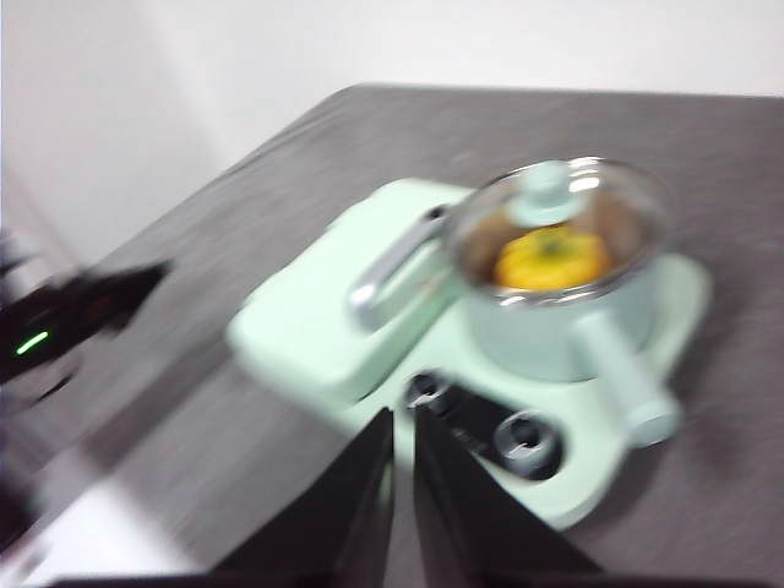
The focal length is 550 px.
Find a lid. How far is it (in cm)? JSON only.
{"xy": [534, 251], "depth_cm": 43.9}
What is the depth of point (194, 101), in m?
1.583
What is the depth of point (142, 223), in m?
1.564
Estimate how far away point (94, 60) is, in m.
1.348
